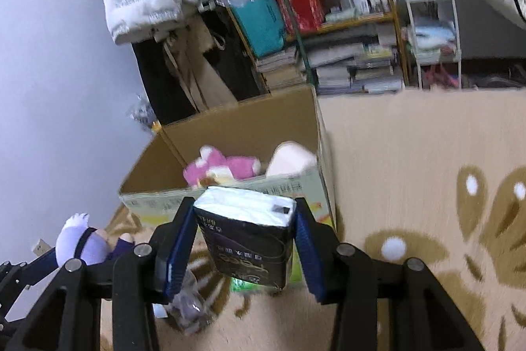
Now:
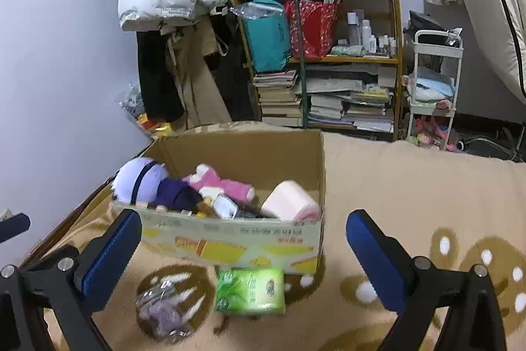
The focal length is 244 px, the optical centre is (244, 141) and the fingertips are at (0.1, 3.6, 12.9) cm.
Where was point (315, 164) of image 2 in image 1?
[311, 120]
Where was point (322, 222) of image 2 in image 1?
[321, 173]
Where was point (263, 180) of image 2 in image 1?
[266, 150]
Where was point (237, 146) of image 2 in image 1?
[234, 120]
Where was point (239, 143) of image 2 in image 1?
[235, 118]
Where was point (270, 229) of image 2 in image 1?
[268, 189]
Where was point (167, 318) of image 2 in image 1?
[189, 306]
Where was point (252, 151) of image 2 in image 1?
[249, 121]
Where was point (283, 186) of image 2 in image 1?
[283, 149]
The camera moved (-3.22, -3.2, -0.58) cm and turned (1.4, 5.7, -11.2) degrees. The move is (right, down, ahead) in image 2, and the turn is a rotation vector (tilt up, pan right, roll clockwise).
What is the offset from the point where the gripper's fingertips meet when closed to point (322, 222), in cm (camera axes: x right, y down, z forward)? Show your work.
Same point in image 1: (321, 173)
Lens distortion: too large to triangulate
Depth by eye ≈ 19.4 cm
Right of the camera ≈ 6.7 cm
Down from the camera ≈ 7.0 cm
From the fingertips = (right, down, depth) - fingertips = (6.7, 7.0, 19.4) - (0.1, 3.6, 12.9) = (6.6, 3.4, 6.5) cm
Between the fingers? no
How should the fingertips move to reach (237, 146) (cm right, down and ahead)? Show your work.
Same point in image 1: (234, 120)
Lens distortion: small
With the camera's turn undone = (234, 120) rotated by (-1.4, -5.7, 11.2) degrees = (213, 122)
Shift in x = 213 - 237 = -24 px
Pixels from centre = 213 - 244 = -31 px
Depth = (focal length × move right - pixels from centre × move ahead) / shift = (244 × (-3.22) - (-31) × (-0.58)) / (-24) = (-785.68 - 17.98) / (-24) = -803.66 / (-24) = 33.5 cm
Right of the camera = (x - centre x) × depth / focal length = (237 - 244) × 33.5 / 244 = -1.0 cm
Down from the camera = (y - centre y) × depth / focal length = (146 - 141) × 33.5 / 244 = 0.7 cm
From the fingertips = (right, down, depth) - fingertips = (-1.0, 0.7, 33.5) - (0.1, 3.6, 12.9) = (-1.1, -2.9, 20.6) cm
Between the fingers? no
